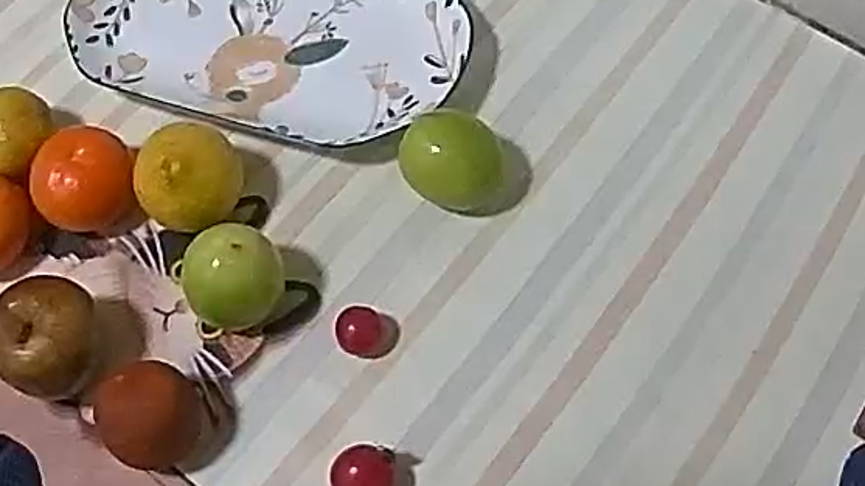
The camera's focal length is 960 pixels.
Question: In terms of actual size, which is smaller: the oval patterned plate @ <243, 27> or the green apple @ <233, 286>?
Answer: the green apple

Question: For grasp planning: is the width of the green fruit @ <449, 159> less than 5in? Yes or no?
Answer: yes

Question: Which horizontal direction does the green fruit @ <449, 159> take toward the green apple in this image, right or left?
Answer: left

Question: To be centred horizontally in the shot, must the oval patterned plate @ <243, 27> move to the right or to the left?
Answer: right

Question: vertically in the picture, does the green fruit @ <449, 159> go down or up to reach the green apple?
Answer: down

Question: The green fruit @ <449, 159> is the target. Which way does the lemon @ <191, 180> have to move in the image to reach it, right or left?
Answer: right

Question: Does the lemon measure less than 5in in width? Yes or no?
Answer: yes

